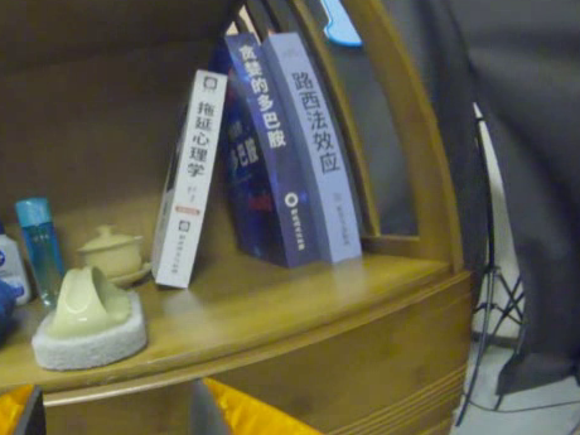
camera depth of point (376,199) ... 0.38 m
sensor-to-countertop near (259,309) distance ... 0.29 m
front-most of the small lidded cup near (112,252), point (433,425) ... point (433,425)
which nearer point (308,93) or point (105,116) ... point (308,93)
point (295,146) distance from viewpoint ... 0.39 m
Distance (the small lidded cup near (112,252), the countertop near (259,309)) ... 0.22 m
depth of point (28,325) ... 0.30 m
